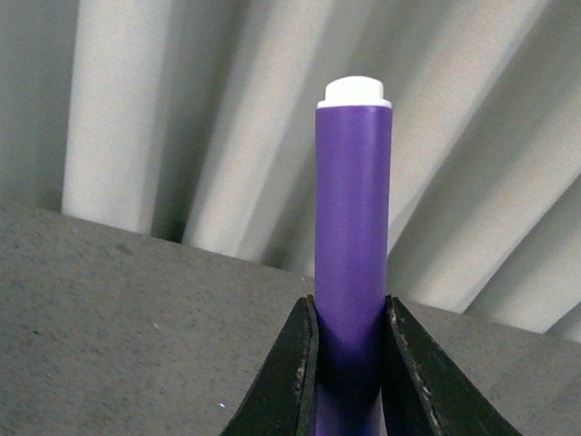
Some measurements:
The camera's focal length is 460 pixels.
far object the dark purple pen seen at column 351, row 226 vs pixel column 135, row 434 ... pixel column 135, row 434
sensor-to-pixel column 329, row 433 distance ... 9 centimeters
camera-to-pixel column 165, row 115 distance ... 38 centimeters
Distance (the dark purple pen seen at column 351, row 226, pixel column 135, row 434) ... 27 centimeters
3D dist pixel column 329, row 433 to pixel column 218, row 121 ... 35 centimeters
